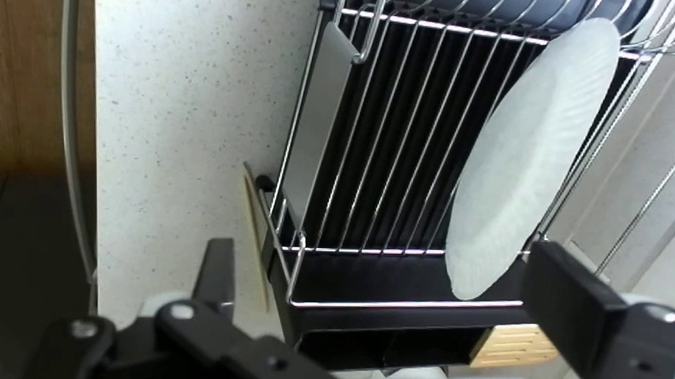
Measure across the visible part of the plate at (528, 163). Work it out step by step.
True size ≈ 21.8 cm
Edges: (453, 293), (591, 18)
Size in pixels = √((591 − 453)² + (293 − 18)²) = 308 px
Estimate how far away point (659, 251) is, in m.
0.643
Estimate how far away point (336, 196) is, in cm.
49.9
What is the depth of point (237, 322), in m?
0.712
